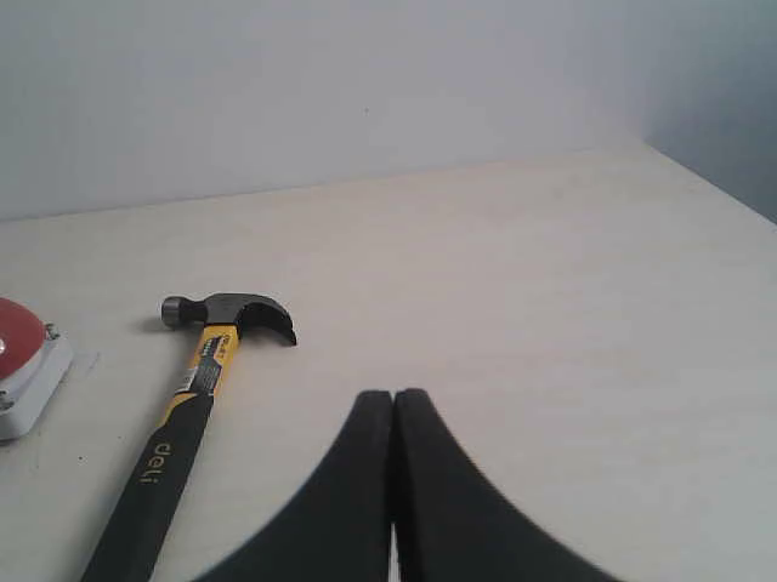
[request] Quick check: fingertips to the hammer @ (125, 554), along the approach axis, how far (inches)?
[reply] Estimated 4.3 in.
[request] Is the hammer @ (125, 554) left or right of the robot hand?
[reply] That's left.
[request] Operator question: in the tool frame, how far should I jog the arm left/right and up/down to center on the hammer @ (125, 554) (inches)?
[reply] Shift 4.6 in to the left and 5.6 in down.
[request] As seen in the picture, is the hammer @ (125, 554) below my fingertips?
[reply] Yes.
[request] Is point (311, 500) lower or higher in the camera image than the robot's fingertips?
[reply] Point (311, 500) is lower in the camera image.
